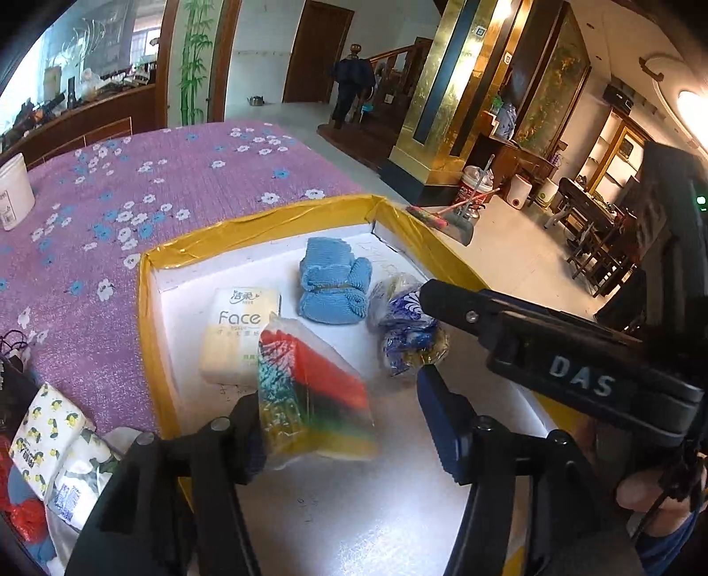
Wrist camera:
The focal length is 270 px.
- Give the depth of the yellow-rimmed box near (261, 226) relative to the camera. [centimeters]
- 20.8 cm
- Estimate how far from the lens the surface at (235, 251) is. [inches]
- 8.0 in
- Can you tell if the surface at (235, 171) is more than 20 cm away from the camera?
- yes
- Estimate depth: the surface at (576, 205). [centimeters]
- 231.3 cm
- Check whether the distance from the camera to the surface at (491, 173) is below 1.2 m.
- no
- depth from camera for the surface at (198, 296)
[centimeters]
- 18.8 cm
